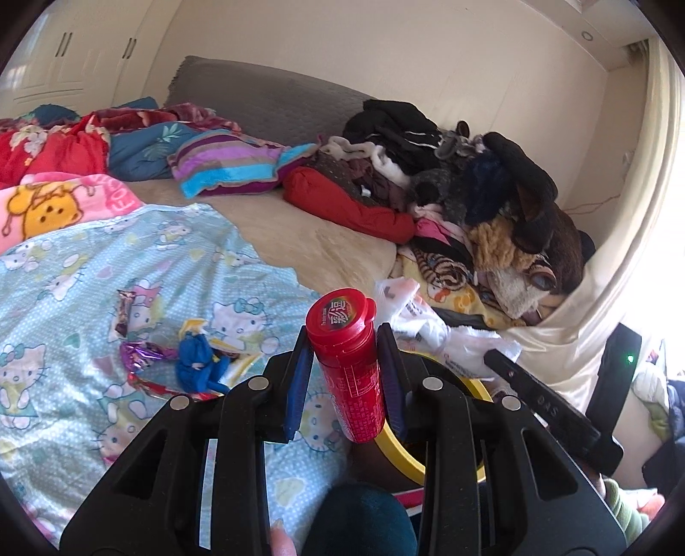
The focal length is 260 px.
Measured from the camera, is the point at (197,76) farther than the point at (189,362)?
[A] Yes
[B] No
A
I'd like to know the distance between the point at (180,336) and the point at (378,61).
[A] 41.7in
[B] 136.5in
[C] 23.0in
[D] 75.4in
D
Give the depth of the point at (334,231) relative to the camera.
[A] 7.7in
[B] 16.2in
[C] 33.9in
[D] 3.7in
C
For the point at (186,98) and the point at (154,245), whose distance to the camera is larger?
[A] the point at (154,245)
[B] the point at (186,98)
B
